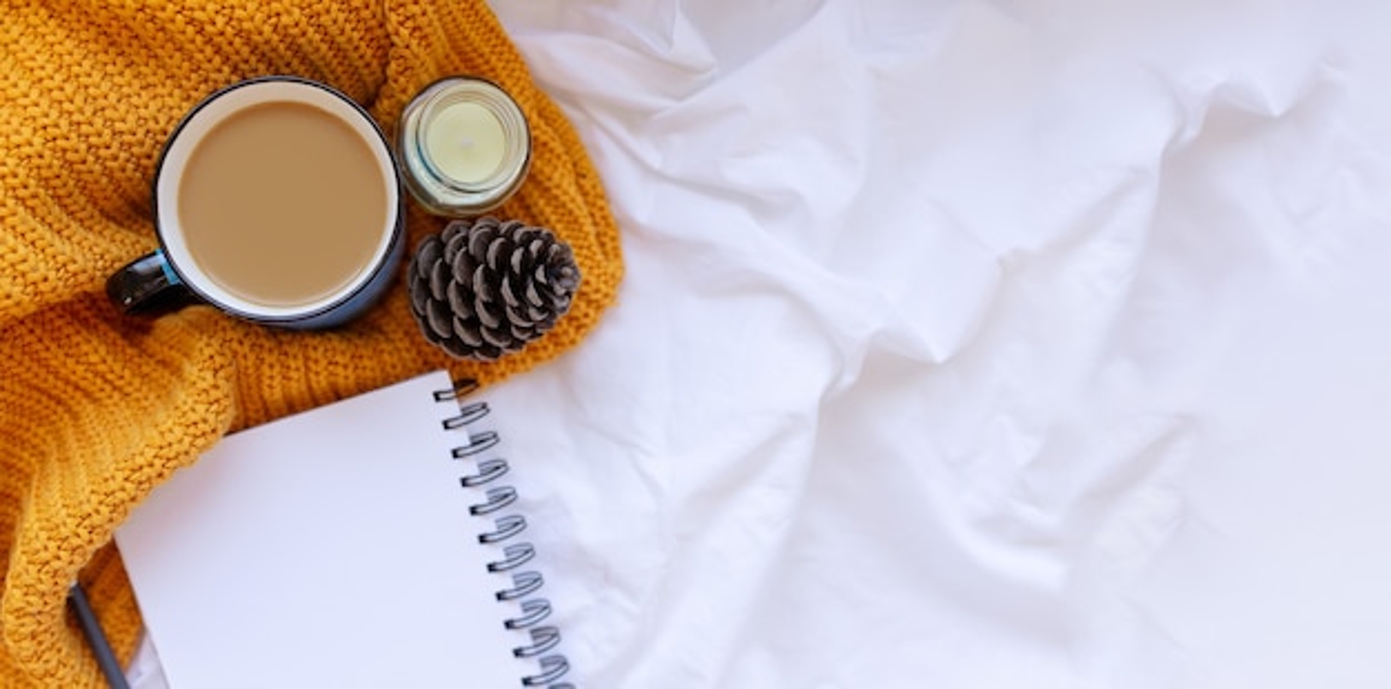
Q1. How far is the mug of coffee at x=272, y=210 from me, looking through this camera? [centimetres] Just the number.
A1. 75

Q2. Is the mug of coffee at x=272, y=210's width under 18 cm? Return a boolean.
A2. true

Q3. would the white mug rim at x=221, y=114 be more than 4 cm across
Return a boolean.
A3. true

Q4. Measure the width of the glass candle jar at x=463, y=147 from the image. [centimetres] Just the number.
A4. 5

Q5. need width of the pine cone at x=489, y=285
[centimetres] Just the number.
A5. 5

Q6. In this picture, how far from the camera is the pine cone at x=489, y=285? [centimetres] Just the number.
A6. 74

